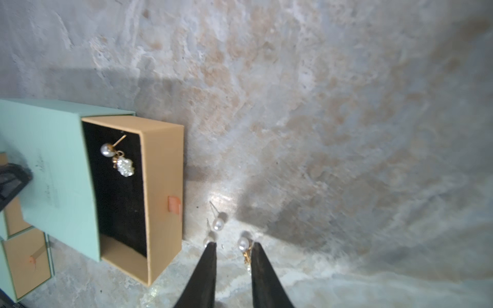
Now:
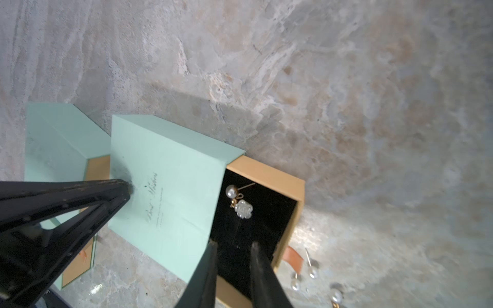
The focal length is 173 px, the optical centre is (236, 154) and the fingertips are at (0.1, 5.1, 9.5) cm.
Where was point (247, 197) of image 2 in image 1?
[128, 154]
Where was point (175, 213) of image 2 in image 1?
[63, 185]
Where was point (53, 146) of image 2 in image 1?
out of view
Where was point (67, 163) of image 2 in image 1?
out of view
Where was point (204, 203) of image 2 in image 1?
[77, 165]
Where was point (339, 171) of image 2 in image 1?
[214, 108]
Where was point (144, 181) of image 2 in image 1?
[34, 160]
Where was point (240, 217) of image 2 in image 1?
[125, 176]
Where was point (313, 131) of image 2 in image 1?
[182, 71]
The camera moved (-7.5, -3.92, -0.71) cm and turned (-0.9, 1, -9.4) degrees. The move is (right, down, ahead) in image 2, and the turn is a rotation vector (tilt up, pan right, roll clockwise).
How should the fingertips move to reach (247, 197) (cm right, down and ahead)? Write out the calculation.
Same point in image 1: (128, 154)
Lens distortion: small
Corrected for the turn = (128, 154) rotated by (0.9, -1, 9.4) degrees = (125, 133)
Disparity in x = 125 - 247 = -122 px
Pixels from centre = 125 - 236 = -111 px
Depth = (focal length * move right - pixels from centre * move ahead) / disparity = (173 * (-7.5) - (-111) * (-0.71)) / (-122) = (-1297.5 - 78.81) / (-122) = -1376.31 / (-122) = 11.3 cm
Right of the camera = (x - centre x) * depth / focal length = (247 - 236) * 11.3 / 173 = 0.7 cm
Down from the camera = (y - centre y) * depth / focal length = (197 - 154) * 11.3 / 173 = 2.8 cm
From the fingertips = (right, down, depth) - fingertips = (0.7, 2.8, 11.3) - (0.1, 5.1, 9.5) = (0.6, -2.3, 1.8) cm
Between the fingers? no
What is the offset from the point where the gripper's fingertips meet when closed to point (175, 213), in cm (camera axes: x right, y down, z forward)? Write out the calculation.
Same point in image 1: (63, 185)
Lens distortion: small
Corrected for the turn = (63, 185) rotated by (0.9, -1, 9.4) degrees = (55, 153)
Disparity in x = 55 - 175 = -120 px
Pixels from centre = 55 - 236 = -181 px
Depth = (focal length * move right - pixels from centre * move ahead) / disparity = (173 * (-7.5) - (-181) * (-0.71)) / (-120) = (-1297.5 - 128.51) / (-120) = -1426.01 / (-120) = 11.9 cm
Right of the camera ~ -4.1 cm
Down from the camera ~ 3.8 cm
From the fingertips = (right, down, depth) - fingertips = (-4.1, 3.8, 11.9) - (0.1, 5.1, 9.5) = (-4.2, -1.3, 2.4) cm
Between the fingers? no
